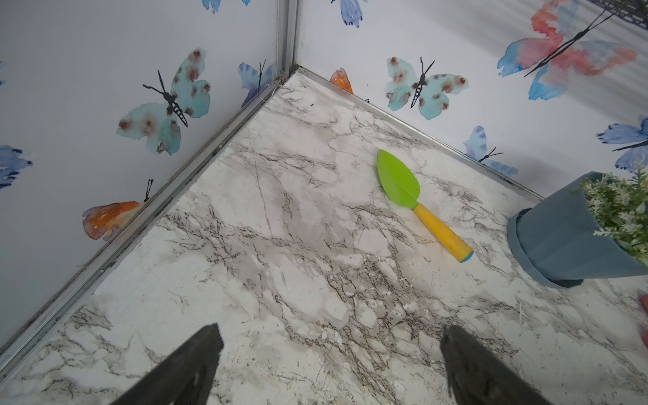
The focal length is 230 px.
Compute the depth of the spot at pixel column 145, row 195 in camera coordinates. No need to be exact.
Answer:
0.33 metres
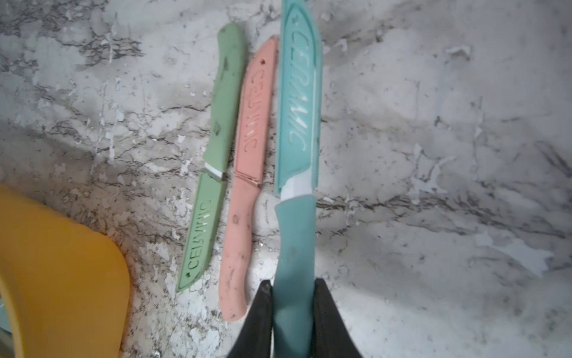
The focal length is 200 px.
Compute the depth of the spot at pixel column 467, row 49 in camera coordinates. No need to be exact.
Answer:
0.11 metres
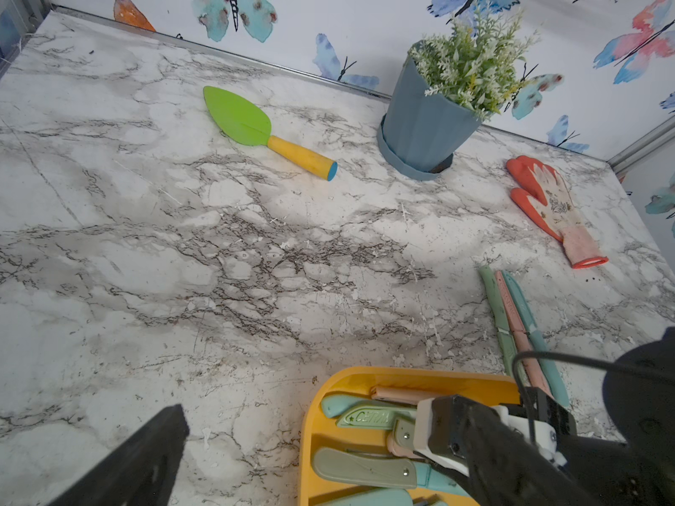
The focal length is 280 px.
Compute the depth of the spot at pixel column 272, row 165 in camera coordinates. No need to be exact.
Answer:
0.39 metres
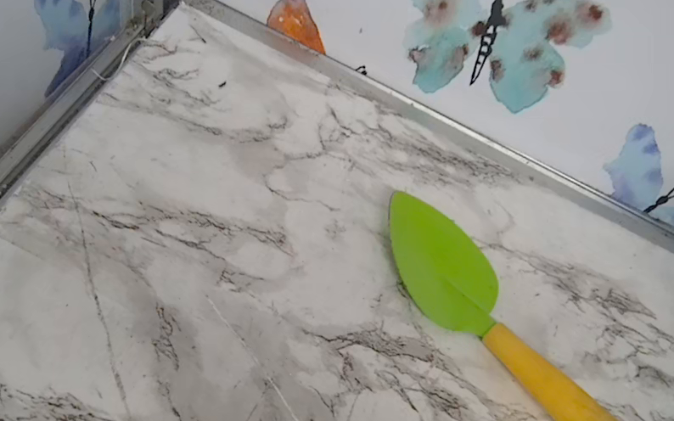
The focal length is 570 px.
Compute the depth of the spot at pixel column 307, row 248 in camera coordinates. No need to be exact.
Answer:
0.39 metres
